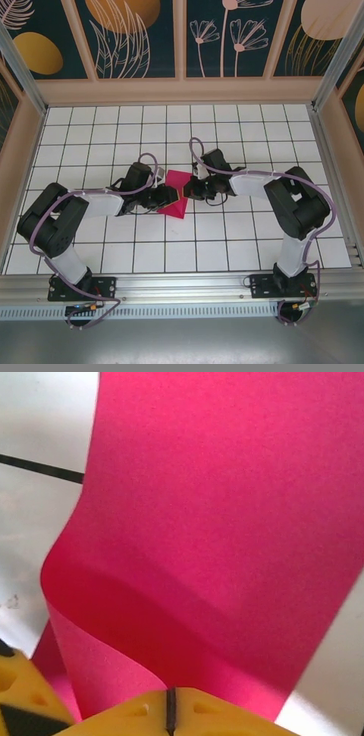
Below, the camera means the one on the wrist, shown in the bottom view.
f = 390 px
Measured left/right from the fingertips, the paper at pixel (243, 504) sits 0.02 meters right.
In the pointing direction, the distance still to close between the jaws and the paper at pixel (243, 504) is 0.03 meters.
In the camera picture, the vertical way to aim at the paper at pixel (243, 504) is up.
